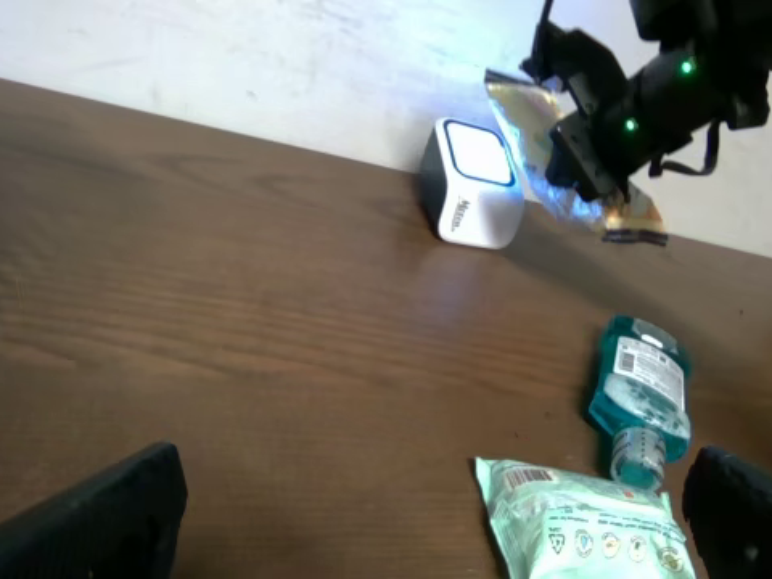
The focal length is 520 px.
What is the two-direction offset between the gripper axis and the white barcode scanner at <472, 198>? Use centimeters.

3.7 cm to the right; 6.6 cm down

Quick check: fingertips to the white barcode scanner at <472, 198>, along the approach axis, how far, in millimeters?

~407 mm

